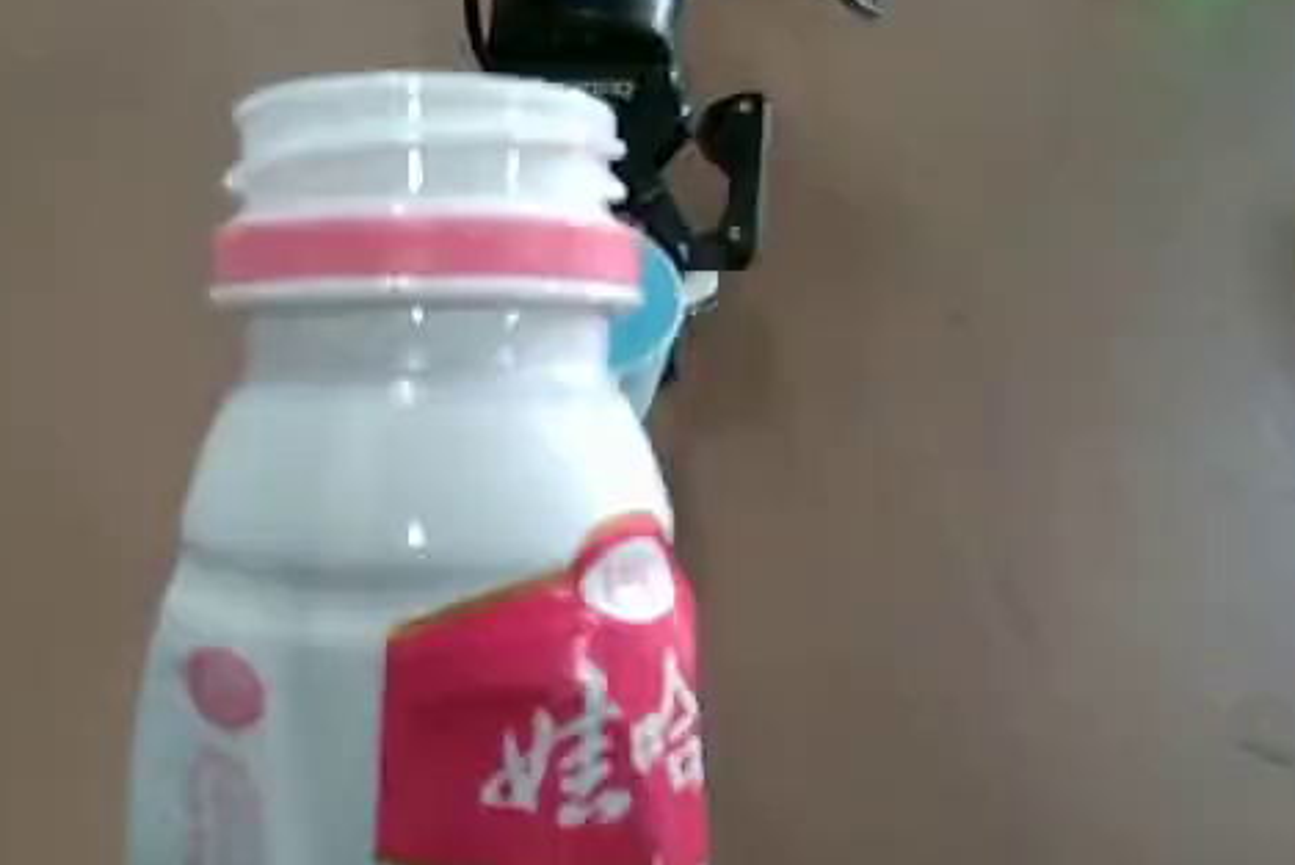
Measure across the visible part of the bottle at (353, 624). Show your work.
Physical size: about 4.6 cm
Edges: (156, 624), (694, 624)
Size in the image = 694 - 156 = 538 px
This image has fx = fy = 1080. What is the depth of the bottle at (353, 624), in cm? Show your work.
Distance = focal length * physical size / size in the image = 1080 * 4.6 / 538 = 9.2 cm
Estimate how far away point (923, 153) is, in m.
0.531
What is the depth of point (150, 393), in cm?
43.4
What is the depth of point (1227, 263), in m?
0.491
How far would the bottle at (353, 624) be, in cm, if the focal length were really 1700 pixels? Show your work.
Distance = focal length * physical size / size in the image = 1700 * 4.6 / 538 = 14.5 cm
